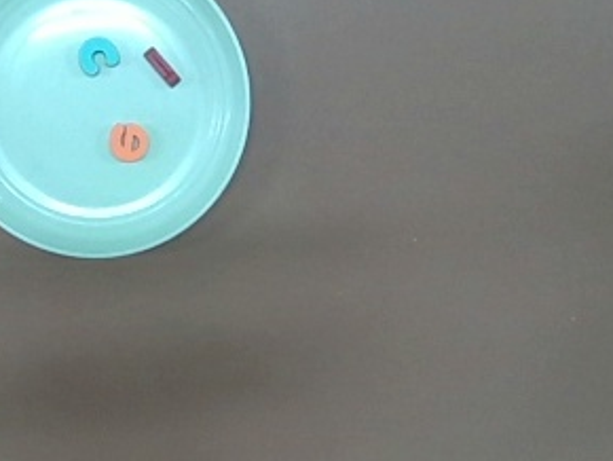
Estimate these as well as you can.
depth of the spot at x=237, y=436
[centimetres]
59.3 cm.
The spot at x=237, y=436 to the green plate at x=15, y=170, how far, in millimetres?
248 mm.
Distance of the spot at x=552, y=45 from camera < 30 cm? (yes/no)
No.
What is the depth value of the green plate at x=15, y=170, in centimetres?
51.4 cm.
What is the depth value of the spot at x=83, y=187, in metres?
0.526 m.
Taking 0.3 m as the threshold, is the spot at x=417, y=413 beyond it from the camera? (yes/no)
Yes.
